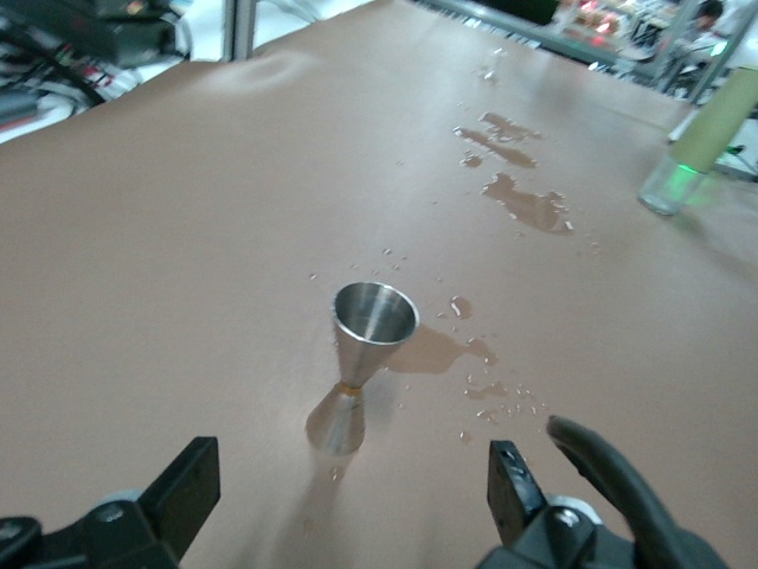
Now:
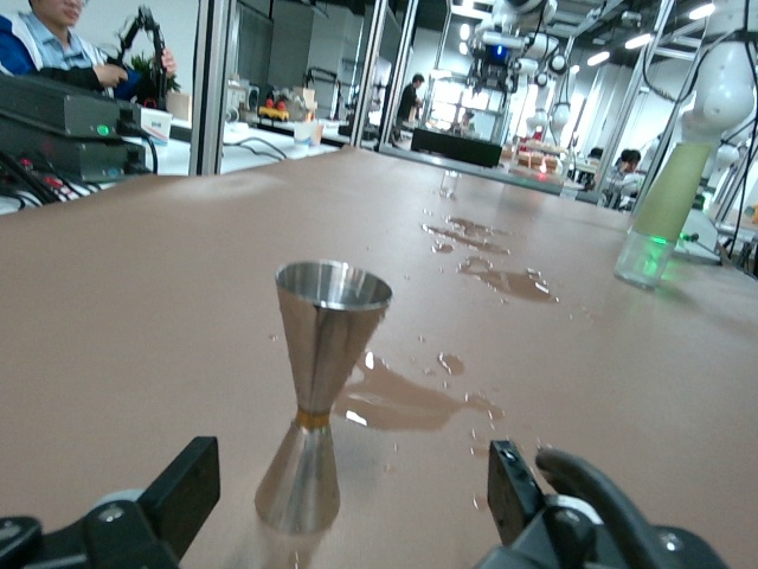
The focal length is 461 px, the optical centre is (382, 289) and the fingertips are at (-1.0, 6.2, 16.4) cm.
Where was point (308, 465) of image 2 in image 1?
[345, 417]
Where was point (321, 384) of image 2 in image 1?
[359, 376]
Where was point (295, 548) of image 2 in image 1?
[334, 465]
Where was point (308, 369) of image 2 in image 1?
[351, 368]
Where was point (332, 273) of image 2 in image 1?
[374, 301]
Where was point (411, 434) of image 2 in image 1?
[421, 375]
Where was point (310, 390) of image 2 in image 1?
[351, 378]
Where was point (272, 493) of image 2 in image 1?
[318, 427]
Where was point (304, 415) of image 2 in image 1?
[345, 387]
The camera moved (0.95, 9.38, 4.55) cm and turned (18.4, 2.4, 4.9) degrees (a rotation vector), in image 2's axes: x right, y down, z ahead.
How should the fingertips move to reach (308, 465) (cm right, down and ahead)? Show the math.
In image 1: (345, 417)
Lens distortion: small
With the camera's turn undone = (345, 417) rotated by (-18.4, -2.4, -4.9) degrees = (338, 604)
Shift in y = 604 - 465 = 139 px
Pixels from centre = 604 - 289 = 315 px
Depth = (focal length × move down - pixels from centre × move ahead) / shift = (461 × 9.38 - 315 × 4.55) / 139 = (4324.18 - 1433.25) / 139 = 2890.93 / 139 = 20.8 cm
Right of the camera = (x - centre x) × depth / focal length = (308 - 382) × 20.8 / 461 = -3.3 cm
Down from the camera = (y - centre y) × depth / focal length = (465 - 289) × 20.8 / 461 = 7.9 cm
From the fingertips = (right, down, depth) - fingertips = (-3.3, 7.9, 20.8) - (-1.0, 6.2, 16.4) = (-2.3, 1.7, 4.4) cm
Between the fingers? no
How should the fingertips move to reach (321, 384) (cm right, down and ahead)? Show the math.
In image 1: (359, 376)
Lens distortion: small
With the camera's turn undone = (359, 376) rotated by (-18.4, -2.4, -4.9) degrees = (351, 549)
Shift in y = 549 - 384 = 165 px
Pixels from centre = 549 - 289 = 260 px
Depth = (focal length × move down - pixels from centre × move ahead) / shift = (461 × 9.38 - 260 × 4.55) / 165 = (4324.18 - 1183) / 165 = 3141.18 / 165 = 19.0 cm
Right of the camera = (x - centre x) × depth / focal length = (321 - 382) × 19.0 / 461 = -2.5 cm
Down from the camera = (y - centre y) × depth / focal length = (384 - 289) × 19.0 / 461 = 3.9 cm
From the fingertips = (right, down, depth) - fingertips = (-2.5, 3.9, 19.0) - (-1.0, 6.2, 16.4) = (-1.5, -2.3, 2.6) cm
Between the fingers? no
